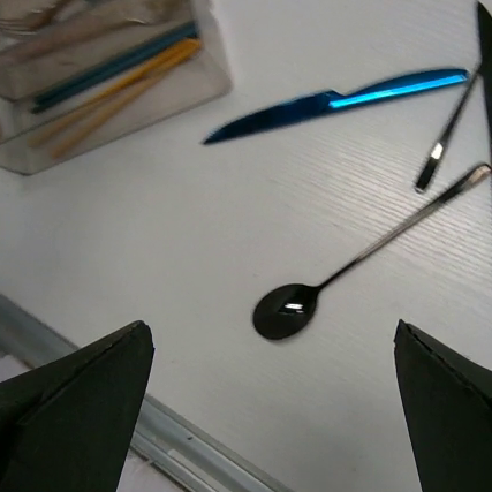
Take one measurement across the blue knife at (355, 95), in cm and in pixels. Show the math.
Physical span ≈ 20.1 cm
Edge pixels: (217, 129), (465, 69)
Span in the image = √((465 - 217)² + (129 - 69)²) = 255 px
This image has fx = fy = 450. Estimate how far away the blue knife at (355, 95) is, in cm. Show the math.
Depth = focal length · physical span / span in the image = 450 · 20.1 / 255 = 35.5 cm
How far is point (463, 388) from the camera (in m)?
0.091
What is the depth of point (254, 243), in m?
0.371
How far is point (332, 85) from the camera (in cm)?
36.1
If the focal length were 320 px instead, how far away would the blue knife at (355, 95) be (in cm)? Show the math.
Depth = focal length · physical span / span in the image = 320 · 20.1 / 255 = 25.2 cm
